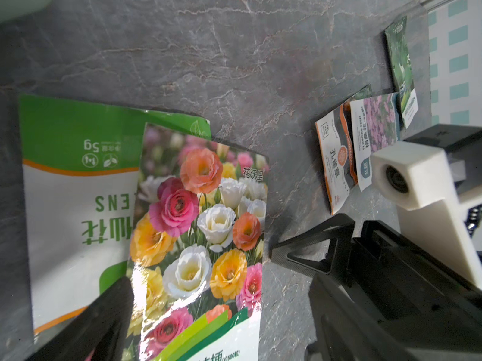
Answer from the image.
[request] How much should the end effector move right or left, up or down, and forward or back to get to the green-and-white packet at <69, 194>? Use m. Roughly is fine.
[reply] Shift 0.08 m to the left, 0.03 m up and 0.03 m forward.
